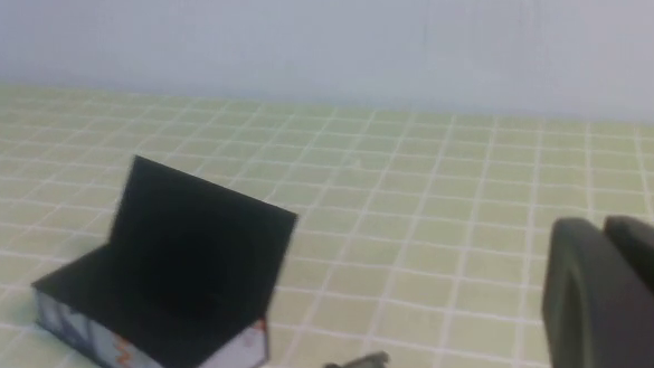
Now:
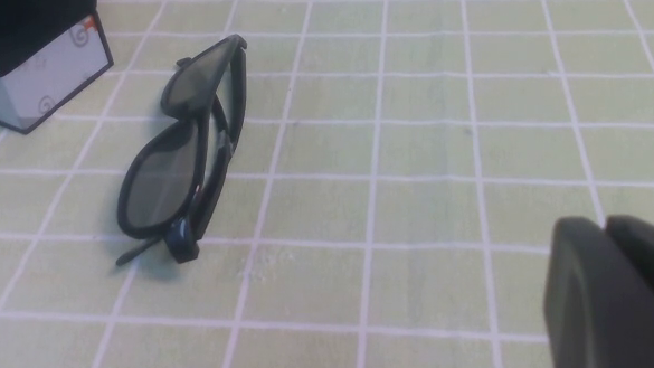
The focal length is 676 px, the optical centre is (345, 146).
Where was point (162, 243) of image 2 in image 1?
out of view
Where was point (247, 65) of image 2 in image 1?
out of view
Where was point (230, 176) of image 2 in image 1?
out of view
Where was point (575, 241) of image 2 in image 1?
on the gripper
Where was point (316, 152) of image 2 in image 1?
out of view
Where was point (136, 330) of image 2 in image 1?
out of view
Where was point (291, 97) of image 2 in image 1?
out of view
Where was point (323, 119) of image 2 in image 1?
out of view
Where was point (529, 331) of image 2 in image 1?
out of view
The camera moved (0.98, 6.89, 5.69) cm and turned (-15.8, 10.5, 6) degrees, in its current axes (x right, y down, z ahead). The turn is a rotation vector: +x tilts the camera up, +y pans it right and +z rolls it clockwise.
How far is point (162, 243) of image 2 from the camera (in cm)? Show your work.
Same point in image 1: out of view, so can't triangulate
Estimated depth ≈ 28.9 cm
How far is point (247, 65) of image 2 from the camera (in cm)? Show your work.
Same point in image 1: out of view, so can't triangulate
Estimated depth ≈ 38.0 cm
